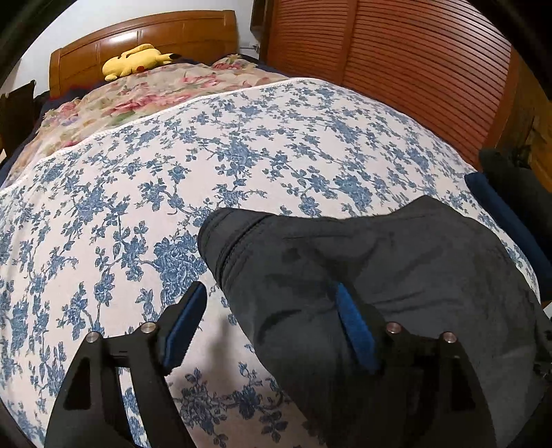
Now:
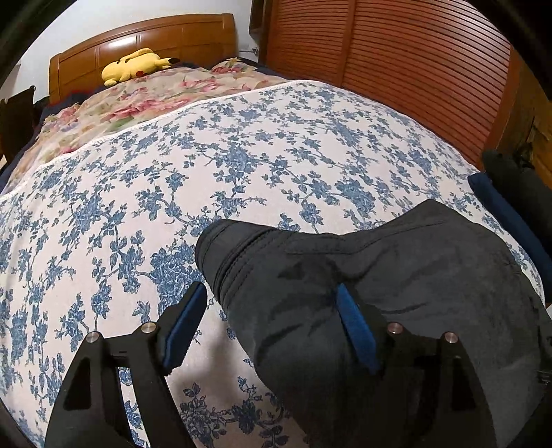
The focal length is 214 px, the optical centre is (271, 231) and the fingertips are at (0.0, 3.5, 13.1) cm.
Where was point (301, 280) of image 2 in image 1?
[298, 266]
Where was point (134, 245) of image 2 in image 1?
[137, 235]
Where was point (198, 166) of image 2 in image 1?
[200, 159]
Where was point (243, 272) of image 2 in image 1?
[242, 257]
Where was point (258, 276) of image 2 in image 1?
[257, 262]
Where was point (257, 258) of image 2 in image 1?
[256, 244]
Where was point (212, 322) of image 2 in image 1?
[214, 308]
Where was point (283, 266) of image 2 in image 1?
[281, 251]
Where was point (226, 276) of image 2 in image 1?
[227, 262]
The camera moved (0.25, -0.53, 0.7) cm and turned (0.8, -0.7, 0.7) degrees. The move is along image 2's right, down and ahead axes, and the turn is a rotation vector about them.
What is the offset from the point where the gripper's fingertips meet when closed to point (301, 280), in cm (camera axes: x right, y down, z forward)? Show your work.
Match in image 1: (298, 266)
Lens distortion: small
Without the rotation = (298, 266) rotated by (-0.8, 0.7, -0.7) degrees = (301, 269)
Shift in y = 269 - 280 = -11 px
Pixels from centre = 269 - 231 = 38 px
Depth = (focal length * move down - pixels from centre * move ahead) / shift = (214 * (-0.53) - 38 * 0.7) / (-11) = (-113.42 - 26.6) / (-11) = -140.02 / (-11) = 12.7 cm
Right of the camera = (x - centre x) * depth / focal length = (301 - 271) * 12.7 / 214 = 1.8 cm
Down from the camera = (y - centre y) * depth / focal length = (280 - 231) * 12.7 / 214 = 2.9 cm
From the fingertips = (right, down, depth) - fingertips = (1.8, 2.9, 12.7) - (0.0, 3.5, 13.1) = (1.8, -0.6, -0.4) cm
Is that point where the fingertips would close? yes
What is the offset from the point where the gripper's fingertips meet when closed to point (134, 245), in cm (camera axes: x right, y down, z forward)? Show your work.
Match in image 1: (137, 235)
Lens distortion: too large to triangulate
Estimated depth ~ 17.2 cm
Right of the camera ~ -12.9 cm
Down from the camera ~ 1.3 cm
From the fingertips = (right, down, depth) - fingertips = (-12.9, 1.3, 17.2) - (0.0, 3.5, 13.1) = (-12.9, -2.2, 4.1) cm
Is that point where the fingertips would close? no
